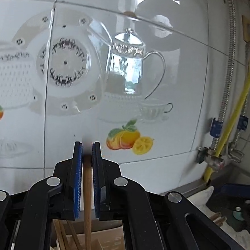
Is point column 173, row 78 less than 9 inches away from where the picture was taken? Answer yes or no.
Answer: No
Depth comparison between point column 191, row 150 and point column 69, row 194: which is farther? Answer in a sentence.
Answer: Point column 191, row 150 is further away.
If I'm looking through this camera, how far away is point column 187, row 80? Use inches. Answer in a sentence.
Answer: The depth is 13.2 inches.
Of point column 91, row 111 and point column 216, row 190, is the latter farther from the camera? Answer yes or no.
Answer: Yes
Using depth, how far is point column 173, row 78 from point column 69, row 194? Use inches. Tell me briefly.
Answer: Just about 11.5 inches.
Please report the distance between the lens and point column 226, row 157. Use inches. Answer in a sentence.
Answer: The depth is 20.8 inches.
